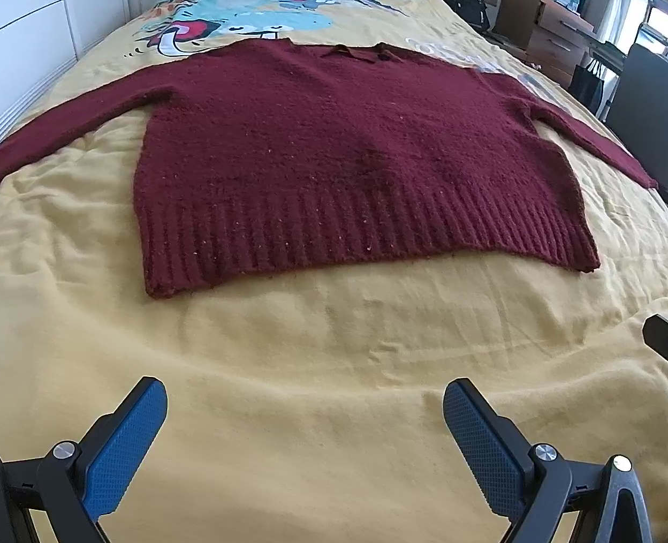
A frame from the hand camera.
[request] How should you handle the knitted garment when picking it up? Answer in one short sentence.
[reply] Grip it gently and lift it slowly so the knit doesn't snag or stretch.
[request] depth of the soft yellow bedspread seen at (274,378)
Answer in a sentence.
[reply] The image puts the soft yellow bedspread seen at (274,378) at a depth of 0.152 m.
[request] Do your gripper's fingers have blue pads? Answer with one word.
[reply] Yes
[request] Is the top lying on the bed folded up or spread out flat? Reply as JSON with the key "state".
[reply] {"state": "spread out flat"}
